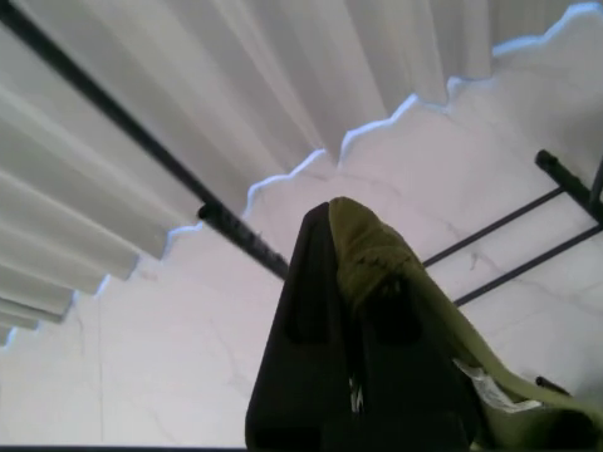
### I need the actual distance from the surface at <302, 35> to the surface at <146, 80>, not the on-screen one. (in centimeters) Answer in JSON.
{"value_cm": 45.1}

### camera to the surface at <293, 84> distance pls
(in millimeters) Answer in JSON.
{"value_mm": 1211}

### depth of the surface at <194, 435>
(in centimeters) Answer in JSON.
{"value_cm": 123.0}

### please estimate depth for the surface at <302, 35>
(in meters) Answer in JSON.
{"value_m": 1.144}

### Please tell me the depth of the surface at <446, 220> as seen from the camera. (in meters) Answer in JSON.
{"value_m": 1.225}

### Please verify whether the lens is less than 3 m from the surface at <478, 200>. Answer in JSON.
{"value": true}

